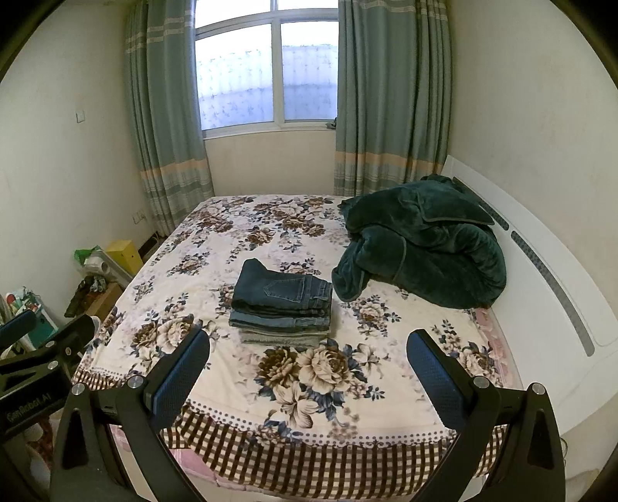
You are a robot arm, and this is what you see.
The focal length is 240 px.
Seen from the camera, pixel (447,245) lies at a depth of 909 millimeters.
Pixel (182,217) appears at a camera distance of 2126 millimeters.
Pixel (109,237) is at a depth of 1608 millimeters.
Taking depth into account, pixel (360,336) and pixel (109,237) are 2186 millimeters apart.
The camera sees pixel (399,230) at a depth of 938 millimeters.
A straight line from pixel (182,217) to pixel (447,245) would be 2244 millimeters long.
